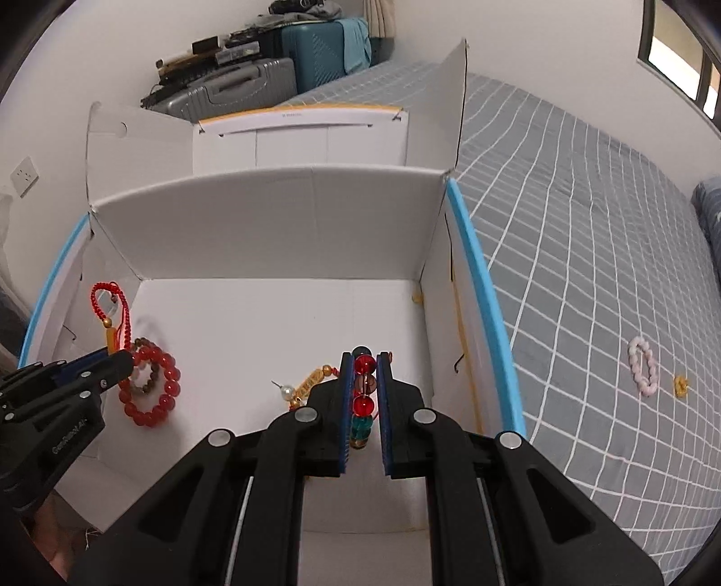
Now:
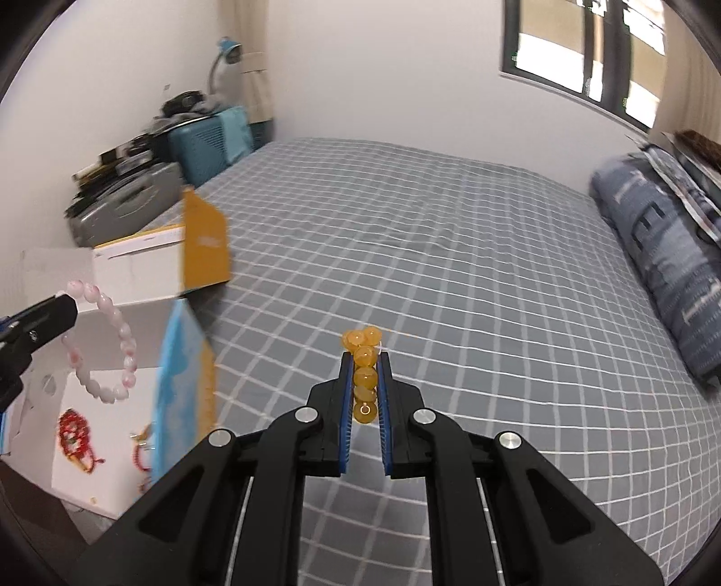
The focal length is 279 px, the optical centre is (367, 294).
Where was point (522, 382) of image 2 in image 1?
[671, 360]
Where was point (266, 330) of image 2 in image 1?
hidden
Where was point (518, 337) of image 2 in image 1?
[665, 318]
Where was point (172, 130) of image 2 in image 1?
[286, 27]
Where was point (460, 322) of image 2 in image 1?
[631, 289]
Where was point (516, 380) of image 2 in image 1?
[667, 357]
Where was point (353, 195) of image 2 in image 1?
[505, 131]
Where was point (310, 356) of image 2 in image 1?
[535, 293]
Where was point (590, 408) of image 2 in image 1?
[699, 399]
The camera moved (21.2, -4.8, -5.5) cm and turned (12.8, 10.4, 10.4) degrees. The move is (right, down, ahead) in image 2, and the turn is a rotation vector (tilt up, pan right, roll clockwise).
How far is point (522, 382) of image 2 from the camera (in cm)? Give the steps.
Match in image 1: (671, 360)
Lens distortion: too large to triangulate
Estimated depth ≈ 32.4 cm
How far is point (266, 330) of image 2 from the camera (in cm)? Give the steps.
Match in image 1: hidden, so can't triangulate
Estimated depth ≈ 37.9 cm
